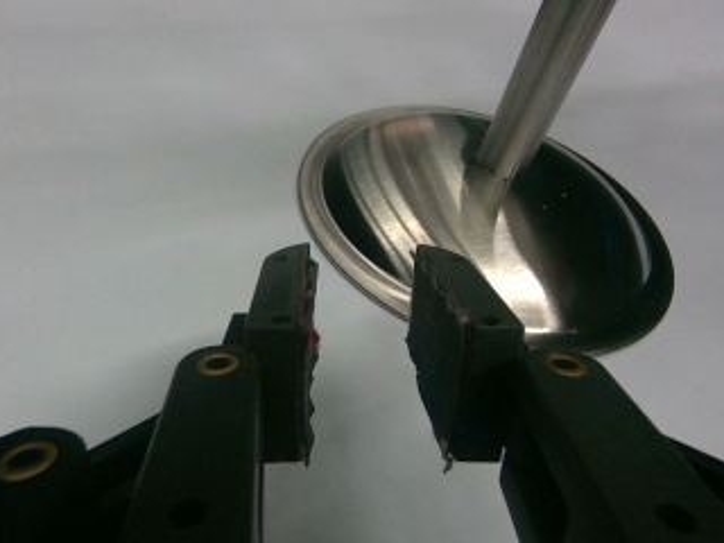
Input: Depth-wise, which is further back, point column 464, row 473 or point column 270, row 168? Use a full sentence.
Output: Between point column 270, row 168 and point column 464, row 473, the one that lies farther from the camera is point column 270, row 168.
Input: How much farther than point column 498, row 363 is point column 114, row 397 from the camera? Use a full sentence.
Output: In this image, point column 114, row 397 is behind point column 498, row 363 by roughly 1.7 inches.
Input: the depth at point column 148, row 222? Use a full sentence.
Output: Point column 148, row 222 has a depth from the camera of 6.4 inches.
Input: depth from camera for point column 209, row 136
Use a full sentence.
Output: The estimated depth of point column 209, row 136 from the camera is 8.0 inches.
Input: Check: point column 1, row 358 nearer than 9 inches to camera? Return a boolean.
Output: True
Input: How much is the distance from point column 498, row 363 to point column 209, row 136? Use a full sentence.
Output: Point column 498, row 363 and point column 209, row 136 sit about 6.6 inches from each other.
